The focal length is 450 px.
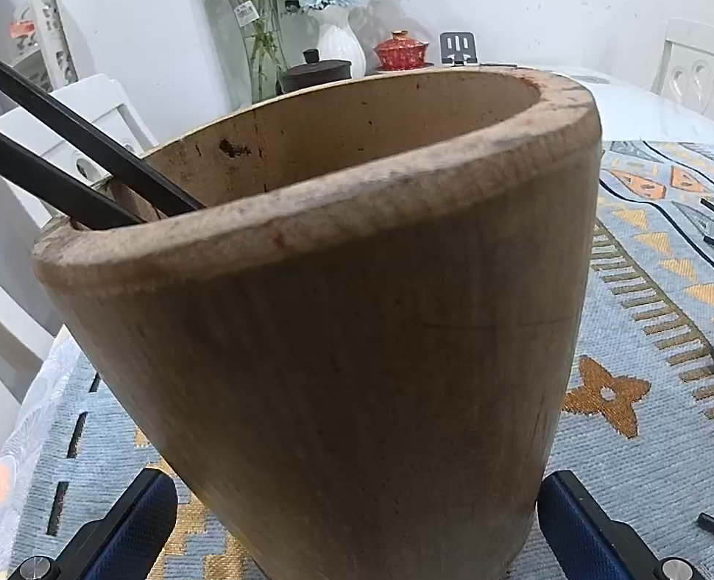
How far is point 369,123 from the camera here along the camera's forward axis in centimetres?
10.5

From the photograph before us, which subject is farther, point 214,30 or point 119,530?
point 214,30

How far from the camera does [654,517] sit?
0.11 metres

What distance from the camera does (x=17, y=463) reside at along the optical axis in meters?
0.17

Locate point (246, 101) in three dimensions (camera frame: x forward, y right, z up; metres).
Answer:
(0.823, -0.214, 0.374)

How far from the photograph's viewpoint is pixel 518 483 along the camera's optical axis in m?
0.07

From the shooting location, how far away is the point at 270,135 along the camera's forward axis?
0.352 ft

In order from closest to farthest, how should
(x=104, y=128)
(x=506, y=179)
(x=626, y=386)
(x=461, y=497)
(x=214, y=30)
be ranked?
(x=506, y=179), (x=461, y=497), (x=626, y=386), (x=104, y=128), (x=214, y=30)

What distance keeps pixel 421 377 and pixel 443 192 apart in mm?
20

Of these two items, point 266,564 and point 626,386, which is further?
point 626,386

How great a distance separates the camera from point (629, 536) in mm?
70

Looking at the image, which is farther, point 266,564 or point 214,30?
point 214,30

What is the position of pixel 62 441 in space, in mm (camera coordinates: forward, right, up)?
(172, -139, -67)

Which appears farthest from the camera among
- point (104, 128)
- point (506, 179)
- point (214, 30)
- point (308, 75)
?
point (214, 30)

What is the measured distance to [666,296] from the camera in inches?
7.88

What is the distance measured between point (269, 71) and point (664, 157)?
683 mm

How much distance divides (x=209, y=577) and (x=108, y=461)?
0.243 feet

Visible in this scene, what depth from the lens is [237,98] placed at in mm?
817

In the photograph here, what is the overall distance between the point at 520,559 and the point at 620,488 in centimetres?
4.5

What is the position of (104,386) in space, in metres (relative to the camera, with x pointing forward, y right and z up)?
(0.201, -0.128, -0.046)

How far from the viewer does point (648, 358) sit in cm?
16.9

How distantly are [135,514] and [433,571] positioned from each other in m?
0.07

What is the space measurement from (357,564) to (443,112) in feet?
0.31
